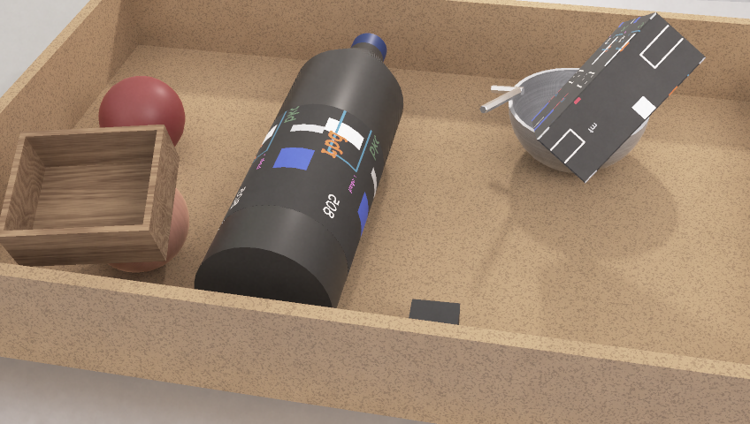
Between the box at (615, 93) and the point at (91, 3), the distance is 50 cm.
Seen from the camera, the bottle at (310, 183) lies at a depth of 63 cm.
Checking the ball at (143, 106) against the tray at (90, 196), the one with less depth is the tray.
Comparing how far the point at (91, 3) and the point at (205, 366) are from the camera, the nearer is the point at (205, 366).
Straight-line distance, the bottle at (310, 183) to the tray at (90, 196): 15 cm.
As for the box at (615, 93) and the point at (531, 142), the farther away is the point at (531, 142).
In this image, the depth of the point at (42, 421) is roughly 60 cm.
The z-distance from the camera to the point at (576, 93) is 57 cm.
